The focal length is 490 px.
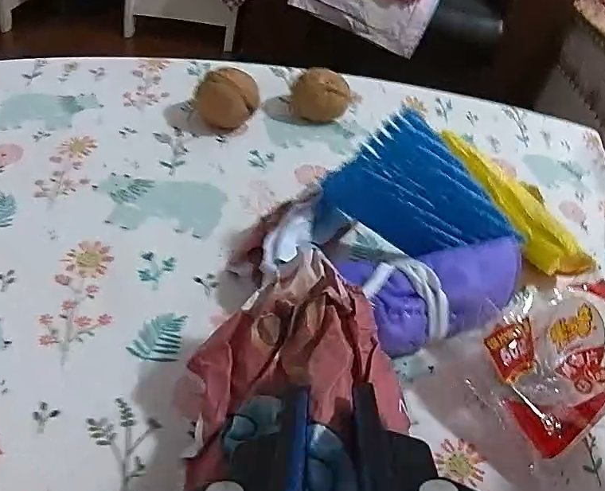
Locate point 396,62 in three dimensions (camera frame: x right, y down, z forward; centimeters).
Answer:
(26.8, -53.8, 135.0)

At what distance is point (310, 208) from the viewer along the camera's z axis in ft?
0.663

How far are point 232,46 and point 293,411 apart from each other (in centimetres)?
153.7

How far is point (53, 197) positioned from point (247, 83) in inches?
4.84

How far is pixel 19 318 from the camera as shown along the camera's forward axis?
0.168m

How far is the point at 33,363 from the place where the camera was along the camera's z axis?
15.7 centimetres

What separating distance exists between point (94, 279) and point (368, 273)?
0.111 m

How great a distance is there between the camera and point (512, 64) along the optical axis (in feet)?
4.248

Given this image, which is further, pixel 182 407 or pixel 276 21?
pixel 276 21

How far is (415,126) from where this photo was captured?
0.180 meters

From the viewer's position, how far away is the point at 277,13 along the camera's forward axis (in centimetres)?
132.4

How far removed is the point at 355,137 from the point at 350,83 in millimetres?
59

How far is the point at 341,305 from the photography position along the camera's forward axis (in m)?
0.141

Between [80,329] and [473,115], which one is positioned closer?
[80,329]

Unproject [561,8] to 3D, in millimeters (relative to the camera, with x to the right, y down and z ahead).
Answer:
(726, -698, 1150)

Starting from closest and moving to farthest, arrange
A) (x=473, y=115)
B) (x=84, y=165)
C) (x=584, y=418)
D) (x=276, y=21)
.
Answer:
(x=584, y=418) < (x=84, y=165) < (x=473, y=115) < (x=276, y=21)

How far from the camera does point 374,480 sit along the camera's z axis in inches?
3.17

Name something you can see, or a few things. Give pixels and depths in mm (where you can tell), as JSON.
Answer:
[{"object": "crumpled reddish wrapper", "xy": [289, 351], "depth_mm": 134}, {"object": "purple bag", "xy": [448, 295], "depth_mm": 185}, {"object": "blue pleated paper", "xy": [407, 200], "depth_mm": 195}, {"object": "yellow pleated paper", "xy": [520, 215]}, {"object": "clear red-printed snack wrapper", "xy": [560, 366]}, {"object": "floral tablecloth", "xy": [17, 295], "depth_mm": 175}]
